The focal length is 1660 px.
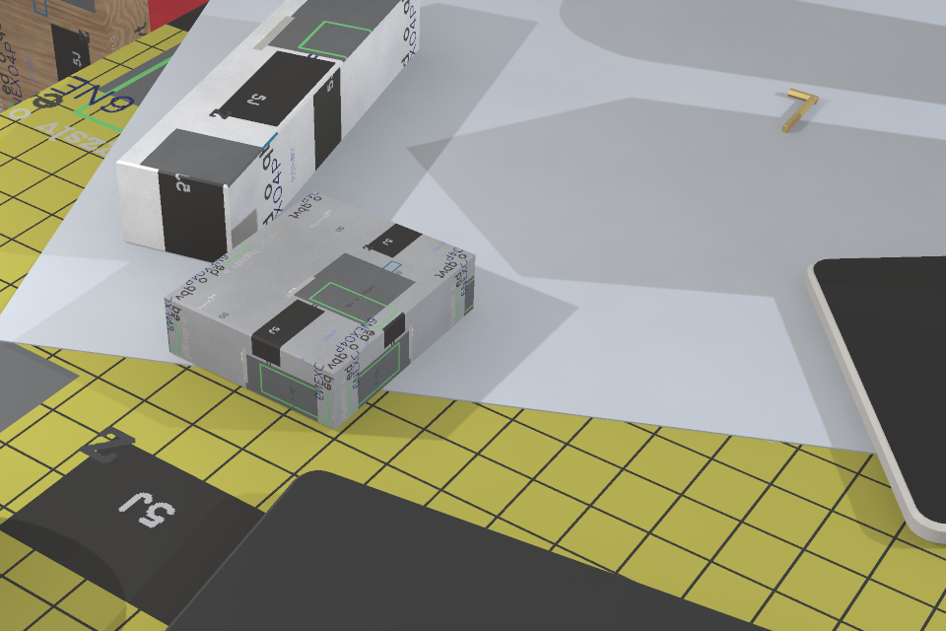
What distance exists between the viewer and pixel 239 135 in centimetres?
62.8

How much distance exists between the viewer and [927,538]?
513 millimetres

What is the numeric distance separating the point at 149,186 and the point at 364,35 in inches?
5.19

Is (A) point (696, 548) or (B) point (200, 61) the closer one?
(A) point (696, 548)

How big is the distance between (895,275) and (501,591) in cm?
22.4

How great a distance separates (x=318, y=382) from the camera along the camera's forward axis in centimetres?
54.0

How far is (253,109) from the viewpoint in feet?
2.113

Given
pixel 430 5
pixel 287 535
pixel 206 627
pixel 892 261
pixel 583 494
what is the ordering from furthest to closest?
pixel 430 5 > pixel 892 261 > pixel 583 494 > pixel 287 535 > pixel 206 627

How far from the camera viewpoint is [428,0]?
80.8 cm

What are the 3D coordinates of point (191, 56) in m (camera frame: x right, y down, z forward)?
(-0.128, -0.117, 0.754)

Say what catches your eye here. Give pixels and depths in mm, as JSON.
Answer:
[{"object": "box", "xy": [321, 307], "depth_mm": 561}]

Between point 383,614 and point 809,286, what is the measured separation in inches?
9.10

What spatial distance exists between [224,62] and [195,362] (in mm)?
156

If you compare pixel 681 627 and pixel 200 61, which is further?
pixel 200 61

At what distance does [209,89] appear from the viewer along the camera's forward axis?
65.6cm

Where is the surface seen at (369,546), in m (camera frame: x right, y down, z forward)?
(-0.031, 0.068, 0.490)

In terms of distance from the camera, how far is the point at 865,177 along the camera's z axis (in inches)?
27.08

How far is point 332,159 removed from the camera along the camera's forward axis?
2.252 feet
